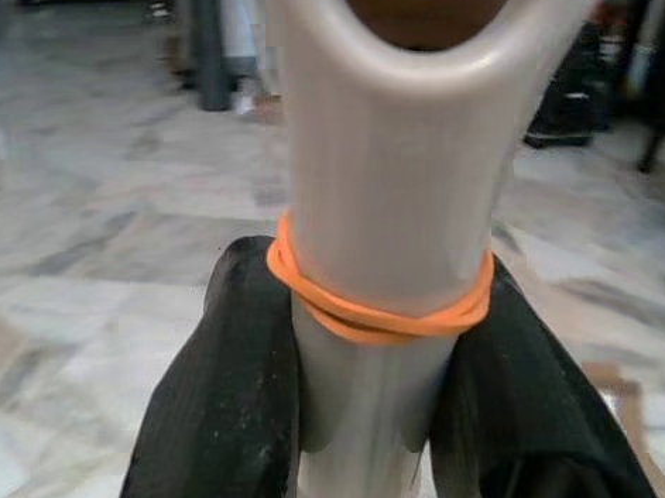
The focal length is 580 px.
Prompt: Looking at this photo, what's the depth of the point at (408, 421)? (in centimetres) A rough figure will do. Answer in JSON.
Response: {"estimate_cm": 8}

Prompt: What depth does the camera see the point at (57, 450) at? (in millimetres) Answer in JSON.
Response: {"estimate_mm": 962}

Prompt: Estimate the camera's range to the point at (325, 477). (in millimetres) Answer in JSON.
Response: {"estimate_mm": 89}

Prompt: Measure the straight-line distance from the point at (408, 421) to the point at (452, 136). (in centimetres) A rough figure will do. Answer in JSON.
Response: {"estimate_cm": 4}

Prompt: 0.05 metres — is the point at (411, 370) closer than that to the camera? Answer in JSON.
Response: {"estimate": false}

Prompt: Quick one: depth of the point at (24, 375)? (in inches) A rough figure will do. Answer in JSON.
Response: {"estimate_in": 43}

